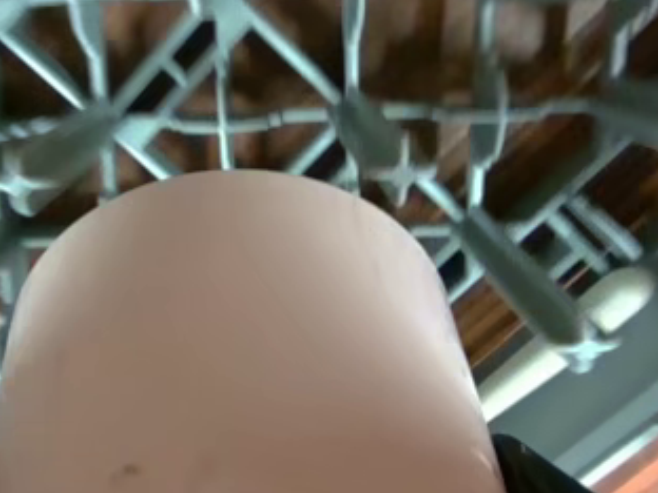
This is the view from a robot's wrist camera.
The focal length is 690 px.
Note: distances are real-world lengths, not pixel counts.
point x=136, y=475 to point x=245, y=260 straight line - 3.0 cm.
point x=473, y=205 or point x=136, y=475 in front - Point x=136, y=475.
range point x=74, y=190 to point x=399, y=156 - 10.8 cm.
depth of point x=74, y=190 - 21.9 cm.
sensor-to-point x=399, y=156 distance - 18.8 cm.
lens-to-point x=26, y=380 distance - 8.2 cm.
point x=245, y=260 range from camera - 8.7 cm.
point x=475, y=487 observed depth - 8.0 cm.
